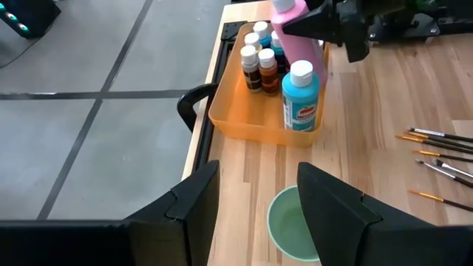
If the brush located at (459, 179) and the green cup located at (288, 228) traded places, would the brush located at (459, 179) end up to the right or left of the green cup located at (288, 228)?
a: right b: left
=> b: left
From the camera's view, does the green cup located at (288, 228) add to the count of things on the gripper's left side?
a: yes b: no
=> b: no
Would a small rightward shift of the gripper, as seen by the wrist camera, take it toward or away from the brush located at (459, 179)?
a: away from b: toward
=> b: toward
